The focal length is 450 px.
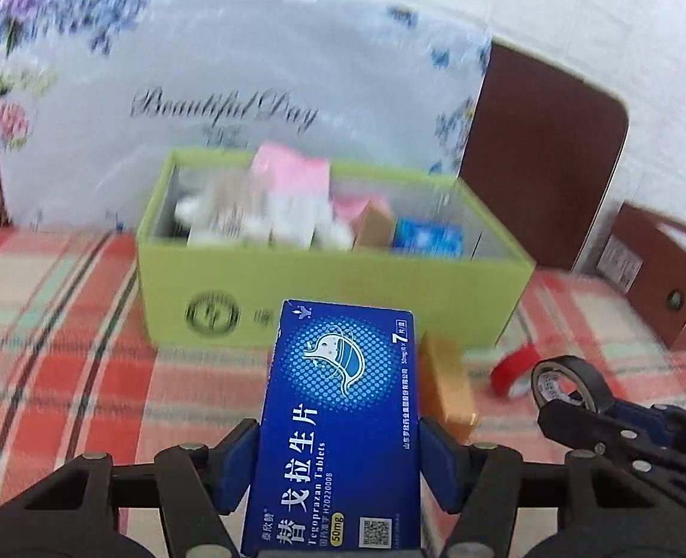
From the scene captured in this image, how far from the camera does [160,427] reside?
23.7cm

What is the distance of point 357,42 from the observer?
367 mm

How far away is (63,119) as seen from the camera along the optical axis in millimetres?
343

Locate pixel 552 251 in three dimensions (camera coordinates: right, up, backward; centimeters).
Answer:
(26.2, 3.9, -51.3)

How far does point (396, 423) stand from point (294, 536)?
0.047 m

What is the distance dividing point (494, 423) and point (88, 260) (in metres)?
0.365

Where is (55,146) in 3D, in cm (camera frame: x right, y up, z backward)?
(-27.9, 13.7, -35.5)

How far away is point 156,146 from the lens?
0.381 metres

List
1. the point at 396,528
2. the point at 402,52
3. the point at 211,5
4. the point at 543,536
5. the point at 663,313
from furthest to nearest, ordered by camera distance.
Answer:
the point at 663,313 > the point at 402,52 > the point at 211,5 > the point at 543,536 > the point at 396,528

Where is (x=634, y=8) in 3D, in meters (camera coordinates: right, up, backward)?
(0.343, 0.332, -0.368)

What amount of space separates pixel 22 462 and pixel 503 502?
0.830 ft

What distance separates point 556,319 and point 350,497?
14.62 inches

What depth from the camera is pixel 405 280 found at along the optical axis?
293mm

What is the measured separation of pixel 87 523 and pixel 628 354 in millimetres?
482

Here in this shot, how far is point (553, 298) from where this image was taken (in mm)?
445

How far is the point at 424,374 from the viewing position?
0.296 m

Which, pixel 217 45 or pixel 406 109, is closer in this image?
pixel 217 45

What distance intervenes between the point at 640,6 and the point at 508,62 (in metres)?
0.223

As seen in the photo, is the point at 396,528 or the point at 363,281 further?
the point at 363,281

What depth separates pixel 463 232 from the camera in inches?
15.97

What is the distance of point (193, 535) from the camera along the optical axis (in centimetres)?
6.1

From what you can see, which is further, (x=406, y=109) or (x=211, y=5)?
(x=406, y=109)

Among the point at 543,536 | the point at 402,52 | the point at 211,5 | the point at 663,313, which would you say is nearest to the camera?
the point at 543,536
